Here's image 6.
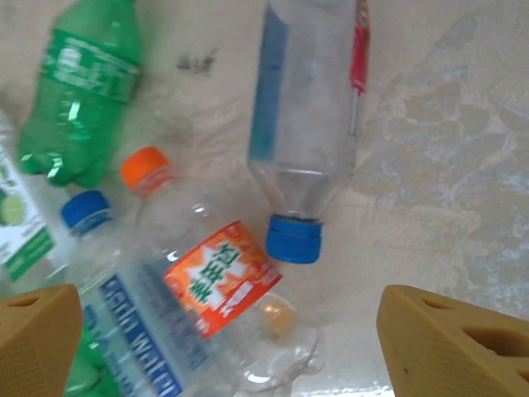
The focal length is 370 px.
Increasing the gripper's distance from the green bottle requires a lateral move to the right.
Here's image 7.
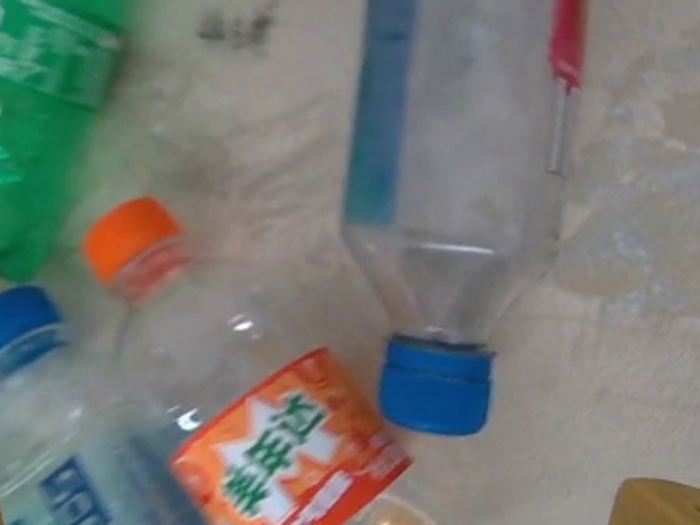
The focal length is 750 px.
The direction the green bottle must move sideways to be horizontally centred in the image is right.
